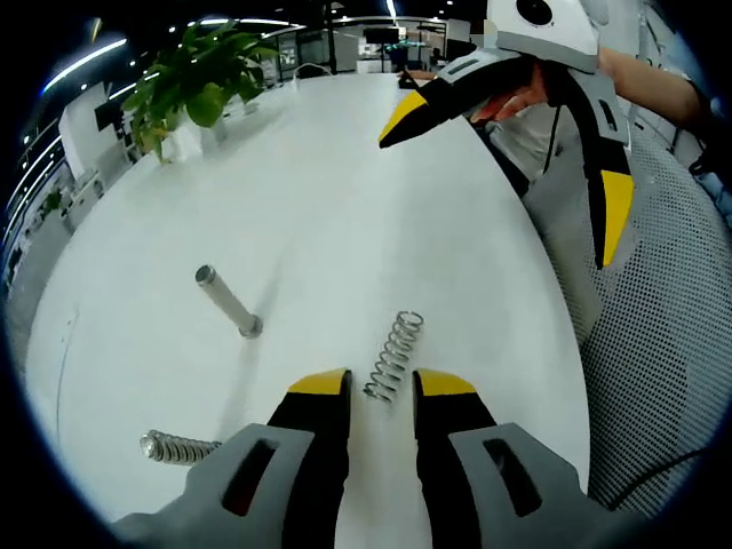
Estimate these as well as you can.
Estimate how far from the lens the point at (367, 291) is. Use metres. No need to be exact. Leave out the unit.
0.16
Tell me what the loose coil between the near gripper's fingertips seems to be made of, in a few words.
Shiny metal wire
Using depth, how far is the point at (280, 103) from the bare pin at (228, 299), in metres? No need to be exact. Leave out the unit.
0.80
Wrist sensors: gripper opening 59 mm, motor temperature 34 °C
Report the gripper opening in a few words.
59 mm
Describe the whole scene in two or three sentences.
A gripper with two fingers reaches over a white table toward a loose coil spring, with a bare metal pin and another pin with a spring around it to the left. A second gripper is held up at the upper right near a person's arm. A leafy plant stands at the far left of the table, with an office-like room behind it.
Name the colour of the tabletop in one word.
White
